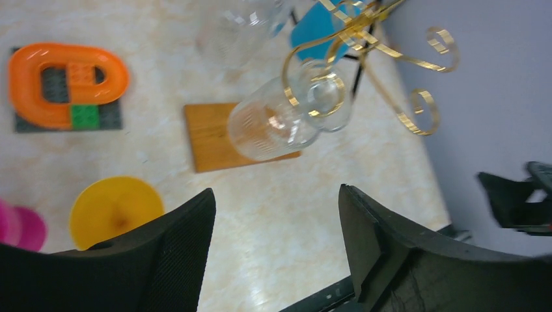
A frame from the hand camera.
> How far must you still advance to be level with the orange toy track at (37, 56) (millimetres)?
276 mm
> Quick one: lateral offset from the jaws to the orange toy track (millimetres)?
left: 342 mm
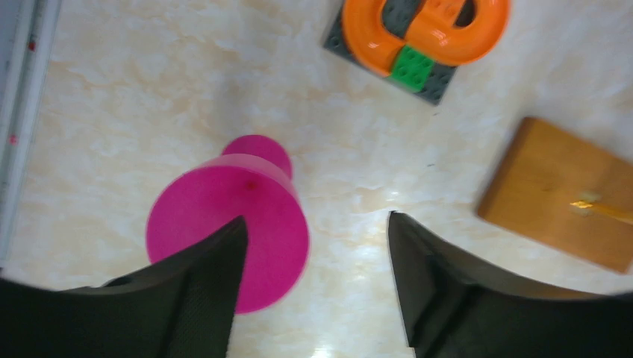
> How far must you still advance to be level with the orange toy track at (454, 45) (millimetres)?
198 mm
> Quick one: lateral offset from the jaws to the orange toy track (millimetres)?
right: 119 mm
